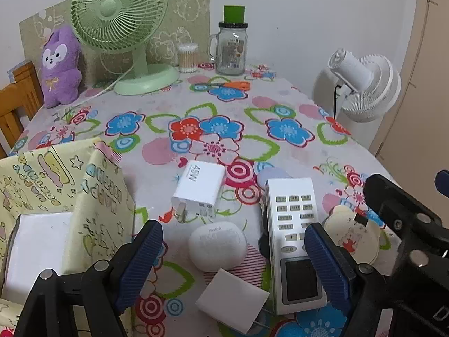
Prompt: To protect a centred gripper from the remote control, on which side should a bumper pad go, right or left?
Response: right

Prompt: Would the yellow cartoon-print box at 73,177 appear on the left or right if this photo were shown mirrored?
Response: right

Prompt: Which horizontal direction in the image must a gripper holding the remote control go to deliver it to the white plug-in charger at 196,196, left or right?
Response: left

Prompt: Which of the white plug-in charger or the remote control would a wiper moving downward from the image's top border reach sooner?
Response: the white plug-in charger

